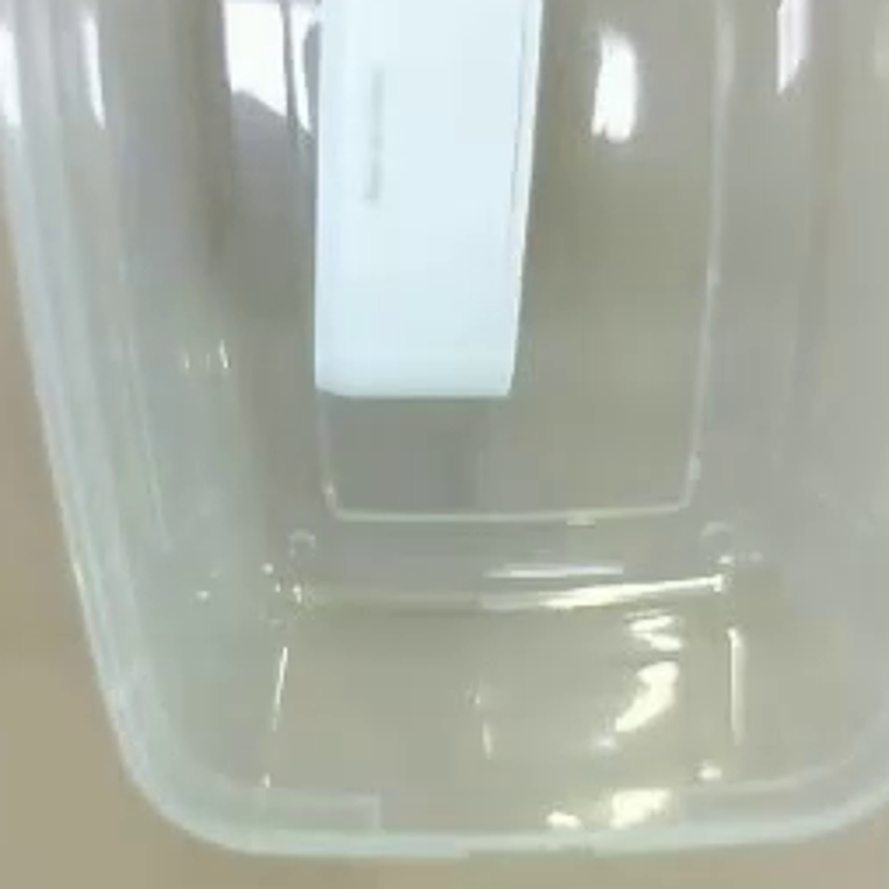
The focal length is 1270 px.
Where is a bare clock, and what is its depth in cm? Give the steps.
Location: (428, 89)
Edge pixels: (320, 103), (537, 110)
Apparent size = √((537 − 320)² + (110 − 103)²) = 217 px
True size ≈ 4.7 cm
Depth = focal length × true size / apparent size = 1270 × 4.7 / 217 = 27.5 cm
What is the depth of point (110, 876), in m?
0.471
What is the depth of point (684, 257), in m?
0.351
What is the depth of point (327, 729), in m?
0.370
